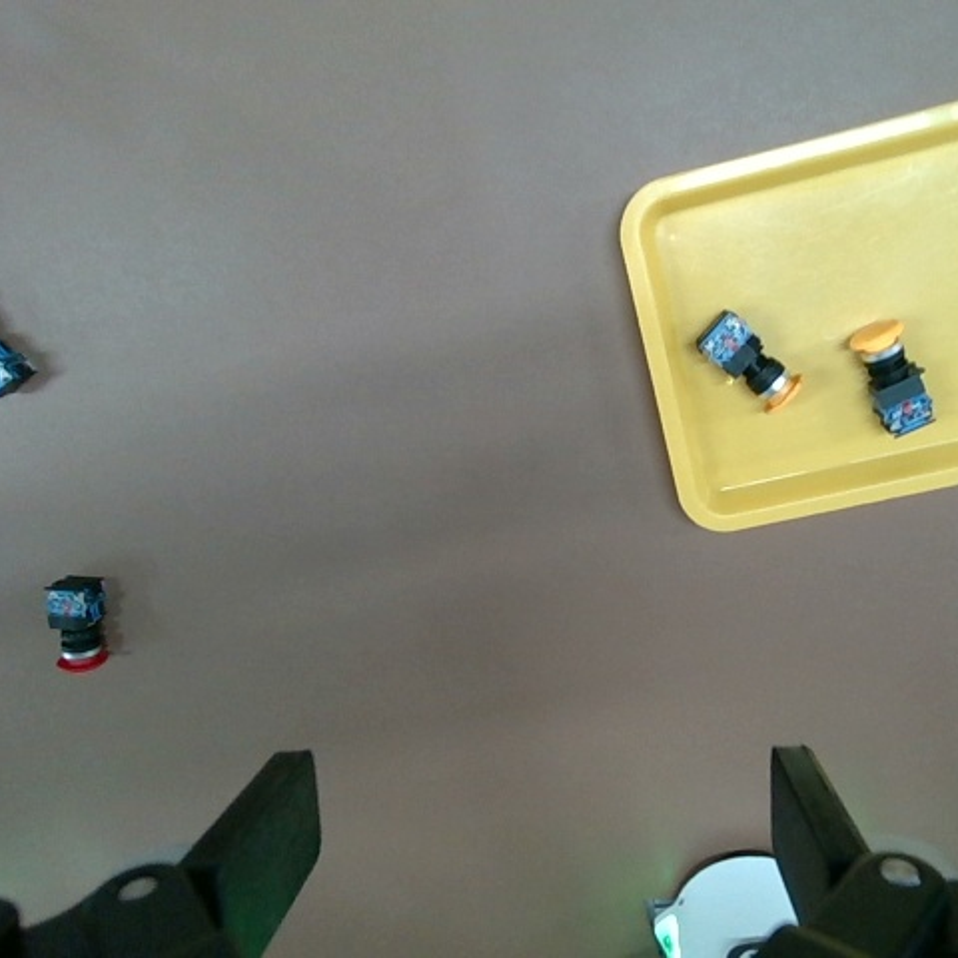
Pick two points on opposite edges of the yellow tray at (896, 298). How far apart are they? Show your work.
Real span ≈ 26.1 cm
Edges: (859, 130), (938, 486)
Span in pixels = √((938 − 859)² + (486 − 130)²) = 365 px
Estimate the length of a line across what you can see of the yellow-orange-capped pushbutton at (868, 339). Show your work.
Real span ≈ 3.8 cm
Edges: (848, 344), (903, 331)
Span in pixels = √((903 − 848)² + (344 − 331)²) = 57 px
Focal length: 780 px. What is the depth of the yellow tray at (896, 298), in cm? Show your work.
Distance from the camera = focal length × real span / span in pixels = 780 × 26.1 / 365 = 55.8 cm
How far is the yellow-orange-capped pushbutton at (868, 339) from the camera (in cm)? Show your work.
Distance from the camera = focal length × real span / span in pixels = 780 × 3.8 / 57 = 52.0 cm
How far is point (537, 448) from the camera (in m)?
0.614
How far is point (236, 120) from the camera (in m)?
0.546
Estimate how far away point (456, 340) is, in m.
0.589
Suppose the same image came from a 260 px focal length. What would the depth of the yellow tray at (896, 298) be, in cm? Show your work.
Distance from the camera = focal length × real span / span in pixels = 260 × 26.1 / 365 = 18.6 cm
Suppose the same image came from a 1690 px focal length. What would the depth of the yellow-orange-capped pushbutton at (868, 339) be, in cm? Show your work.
Distance from the camera = focal length × real span / span in pixels = 1690 × 3.8 / 57 = 112.7 cm
